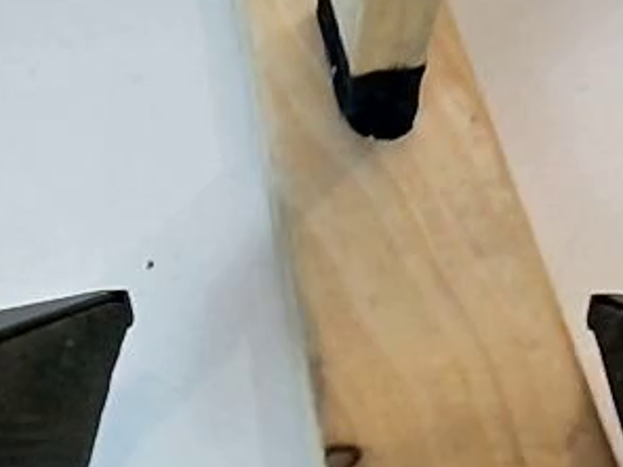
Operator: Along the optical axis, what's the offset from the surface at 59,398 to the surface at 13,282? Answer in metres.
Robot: 0.032 meters
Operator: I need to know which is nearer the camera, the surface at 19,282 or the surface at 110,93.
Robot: The surface at 19,282
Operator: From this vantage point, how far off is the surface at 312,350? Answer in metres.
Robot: 0.087 meters
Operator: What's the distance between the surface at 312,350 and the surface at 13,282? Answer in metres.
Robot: 0.058 meters
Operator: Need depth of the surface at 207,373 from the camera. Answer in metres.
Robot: 0.106 meters
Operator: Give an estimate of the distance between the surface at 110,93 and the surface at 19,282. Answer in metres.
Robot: 0.043 meters
